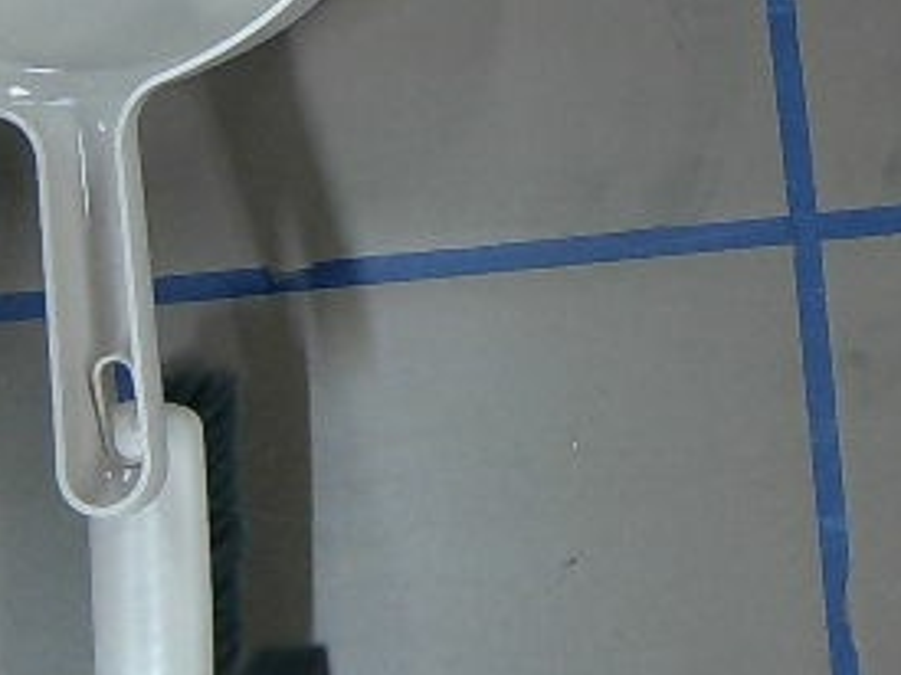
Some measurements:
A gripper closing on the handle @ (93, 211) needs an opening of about 3.2 centimetres.
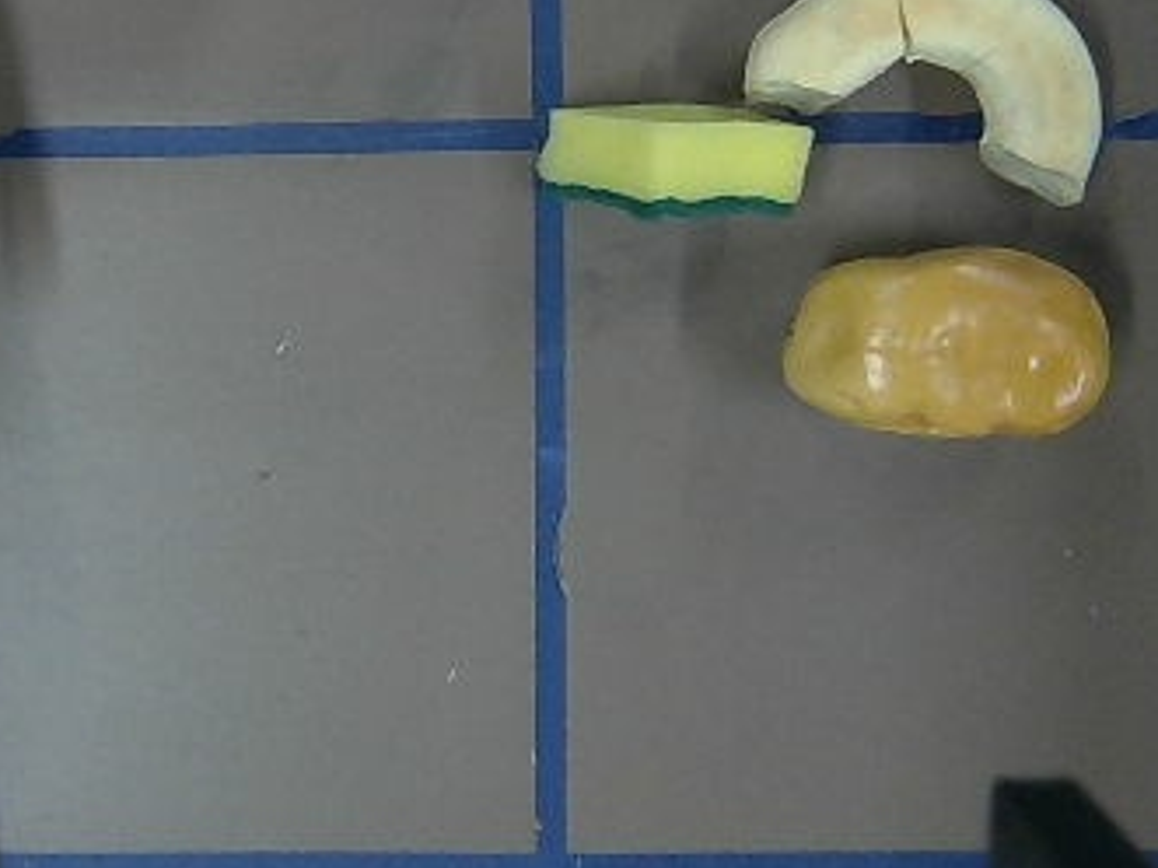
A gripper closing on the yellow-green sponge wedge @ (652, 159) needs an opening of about 3.3 centimetres.
